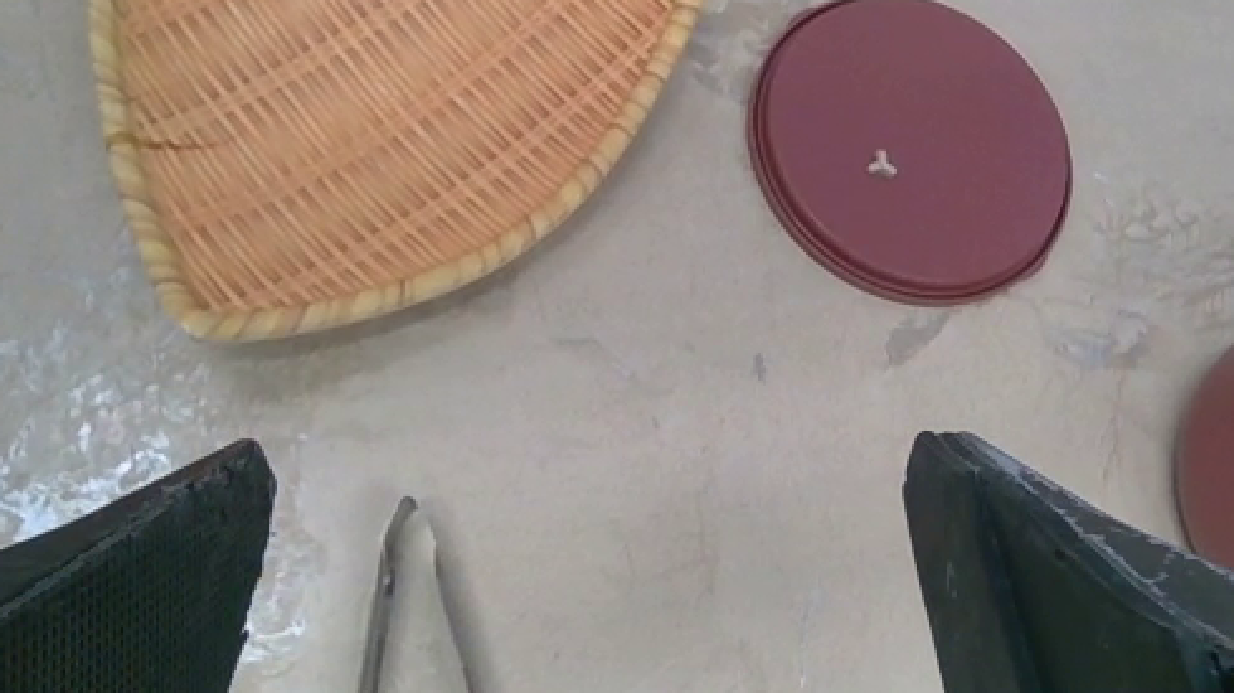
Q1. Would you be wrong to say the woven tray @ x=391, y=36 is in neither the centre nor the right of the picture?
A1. No.

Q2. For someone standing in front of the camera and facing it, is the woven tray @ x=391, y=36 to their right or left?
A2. Right.

